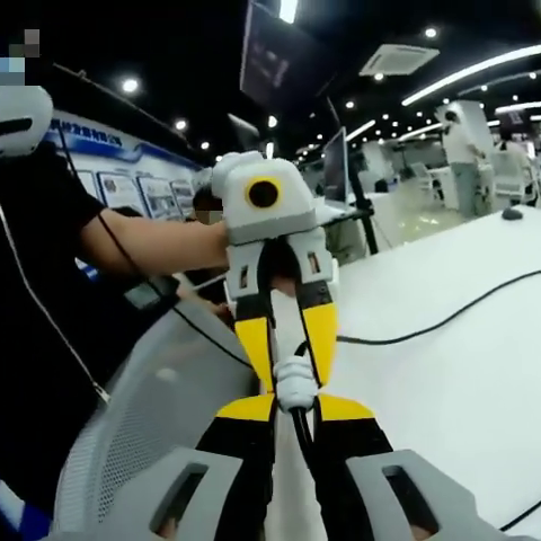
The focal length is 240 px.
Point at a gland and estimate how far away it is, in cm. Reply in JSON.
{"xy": [295, 389], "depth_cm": 10.5}
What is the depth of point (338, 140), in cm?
63.4
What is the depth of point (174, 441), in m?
0.187
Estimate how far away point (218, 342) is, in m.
0.363
